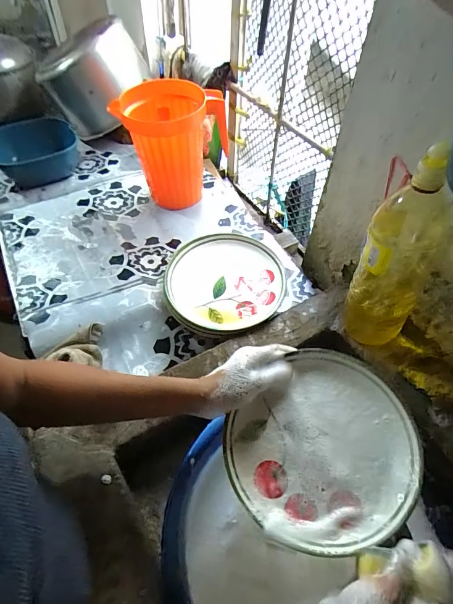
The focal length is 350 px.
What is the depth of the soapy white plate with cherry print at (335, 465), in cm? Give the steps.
Endpoints: (322, 348), (323, 557)
Real span ~ 24.1 cm
Span in the image = sqrt((323 - 322)**2 + (557 - 348)**2) = 209 px
Depth = focal length * real span / span in the image = 350 * 24.1 / 209 = 40.4 cm
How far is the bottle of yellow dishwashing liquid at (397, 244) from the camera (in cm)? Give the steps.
Endpoints: (447, 143), (355, 342)
Real span ~ 29.2 cm
Span in the image = sqrt((447 - 355)**2 + (342 - 143)**2) = 219 px
Depth = focal length * real span / span in the image = 350 * 29.2 / 219 = 46.7 cm
